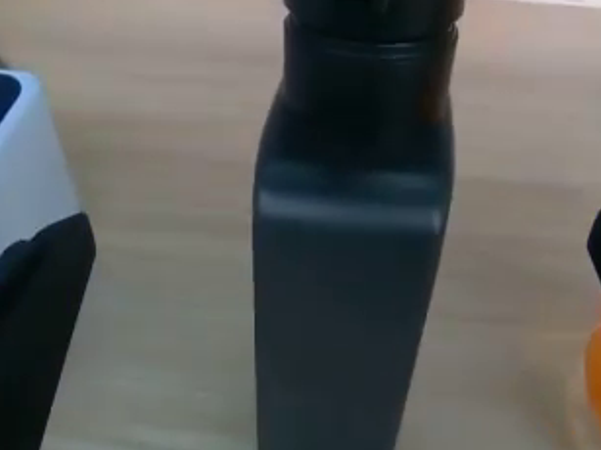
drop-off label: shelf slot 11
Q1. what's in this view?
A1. A dark, square-sided bottle stands on a light wood-look surface between black gripper fingers, with a white object at the left and something orange at the right edge.

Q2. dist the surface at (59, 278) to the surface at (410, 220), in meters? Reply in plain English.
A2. Straight line: 0.057 metres.

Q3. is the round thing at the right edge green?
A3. No, it's orange

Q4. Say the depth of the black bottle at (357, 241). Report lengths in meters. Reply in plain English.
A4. It's about 0.107 metres away.

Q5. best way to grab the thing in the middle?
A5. Grip its flat sides, keep it upright

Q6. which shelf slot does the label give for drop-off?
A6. Slot 11

